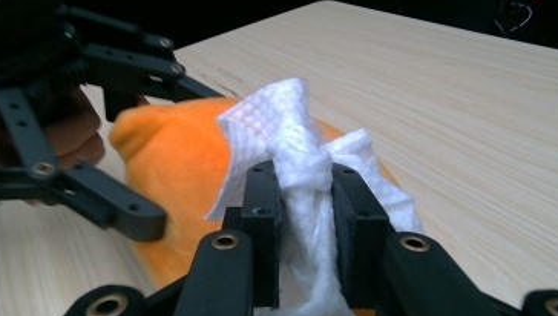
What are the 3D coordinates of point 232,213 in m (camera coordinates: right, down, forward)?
(-0.012, 0.014, 0.084)

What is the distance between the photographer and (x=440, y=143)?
29.6cm

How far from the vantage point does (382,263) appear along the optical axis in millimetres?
73

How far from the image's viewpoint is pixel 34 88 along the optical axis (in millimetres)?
147

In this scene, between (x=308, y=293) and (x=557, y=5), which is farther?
(x=557, y=5)

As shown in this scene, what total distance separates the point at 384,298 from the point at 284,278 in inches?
1.03

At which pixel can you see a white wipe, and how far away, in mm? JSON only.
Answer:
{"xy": [302, 172], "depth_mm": 90}

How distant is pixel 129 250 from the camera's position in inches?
9.08

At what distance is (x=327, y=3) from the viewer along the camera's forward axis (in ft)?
2.108

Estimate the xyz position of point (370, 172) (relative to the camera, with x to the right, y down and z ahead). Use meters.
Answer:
(0.030, 0.005, 0.112)

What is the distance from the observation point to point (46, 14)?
0.513 ft

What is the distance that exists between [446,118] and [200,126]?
0.274m

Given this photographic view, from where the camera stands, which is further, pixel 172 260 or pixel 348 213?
pixel 172 260

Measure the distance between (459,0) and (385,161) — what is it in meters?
1.558

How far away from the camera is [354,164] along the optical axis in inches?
4.50

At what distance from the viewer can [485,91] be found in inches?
14.03

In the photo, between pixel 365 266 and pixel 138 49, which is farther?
pixel 138 49

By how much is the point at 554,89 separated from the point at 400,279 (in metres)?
0.399
